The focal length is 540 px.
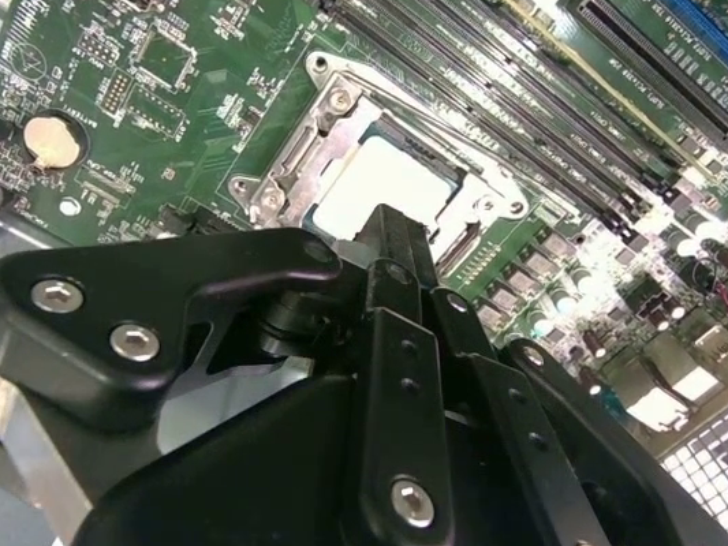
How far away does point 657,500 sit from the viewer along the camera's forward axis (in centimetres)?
8.8

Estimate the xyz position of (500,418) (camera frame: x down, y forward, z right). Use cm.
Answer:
(2.3, 8.6, 2.2)

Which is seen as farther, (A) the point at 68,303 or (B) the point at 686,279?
(B) the point at 686,279

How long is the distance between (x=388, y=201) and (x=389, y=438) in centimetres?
14.5

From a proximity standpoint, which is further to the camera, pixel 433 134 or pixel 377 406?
pixel 433 134

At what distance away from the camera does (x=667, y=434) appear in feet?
0.80

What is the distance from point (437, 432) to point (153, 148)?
0.564ft

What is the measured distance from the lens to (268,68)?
191mm

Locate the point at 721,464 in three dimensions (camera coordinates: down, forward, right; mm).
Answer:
(77, 218, 144)

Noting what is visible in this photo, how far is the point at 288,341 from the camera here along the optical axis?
109 mm

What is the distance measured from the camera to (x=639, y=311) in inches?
9.19

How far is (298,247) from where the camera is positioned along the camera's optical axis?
0.11m

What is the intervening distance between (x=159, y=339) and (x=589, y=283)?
19.8 cm

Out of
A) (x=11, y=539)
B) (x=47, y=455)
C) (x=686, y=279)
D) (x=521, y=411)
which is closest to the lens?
(x=47, y=455)

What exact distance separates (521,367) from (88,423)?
0.08 meters

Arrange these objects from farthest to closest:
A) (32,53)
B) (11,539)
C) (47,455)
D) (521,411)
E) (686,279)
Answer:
(686,279) → (32,53) → (11,539) → (521,411) → (47,455)

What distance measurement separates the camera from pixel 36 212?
0.22 metres

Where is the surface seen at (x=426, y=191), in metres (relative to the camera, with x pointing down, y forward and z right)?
(-0.031, 0.206, 0.024)

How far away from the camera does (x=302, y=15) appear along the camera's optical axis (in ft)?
0.60

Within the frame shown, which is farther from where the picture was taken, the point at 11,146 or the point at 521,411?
the point at 11,146

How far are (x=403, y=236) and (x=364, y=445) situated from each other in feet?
0.28

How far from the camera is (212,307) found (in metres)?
0.09

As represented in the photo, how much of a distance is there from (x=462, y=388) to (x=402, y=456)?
0.03 meters
